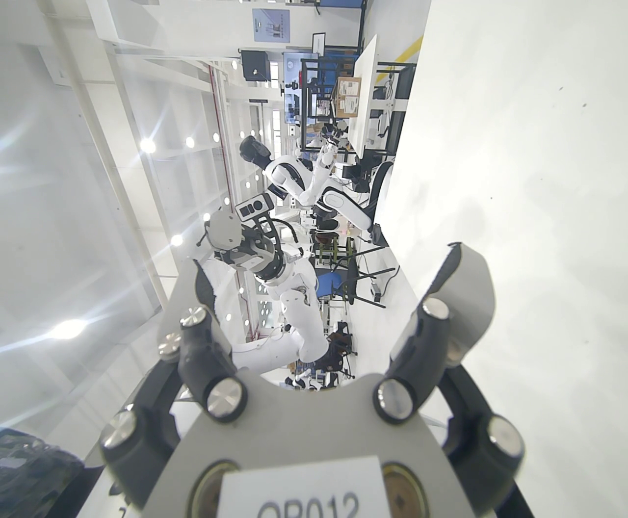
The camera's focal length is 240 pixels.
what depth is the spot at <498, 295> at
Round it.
Somewhere near 21 cm.
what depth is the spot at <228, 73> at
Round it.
Somewhere near 525 cm.
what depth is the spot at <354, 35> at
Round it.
Somewhere near 396 cm.
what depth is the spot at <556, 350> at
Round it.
Somewhere near 16 cm.
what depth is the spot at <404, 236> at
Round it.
Somewhere near 44 cm.
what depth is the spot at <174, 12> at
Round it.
Somewhere near 394 cm.
